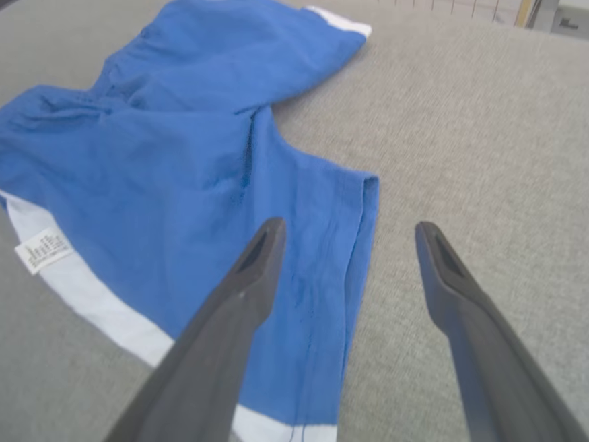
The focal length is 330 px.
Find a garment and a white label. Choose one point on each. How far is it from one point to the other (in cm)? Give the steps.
Garment: at (147, 161), depth ≈ 21.3 cm
White label: at (45, 248), depth ≈ 21.1 cm
Gap across the image ≈ 8.8 cm
Depth gap = 21.3 - 21.1 = 0.2 cm
Distance = √(gap across the image² + depth gap²) = √(8.8² + 0.2²) = 8.8 cm
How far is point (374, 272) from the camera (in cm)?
18.5
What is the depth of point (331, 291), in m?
0.18
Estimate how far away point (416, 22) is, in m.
0.34
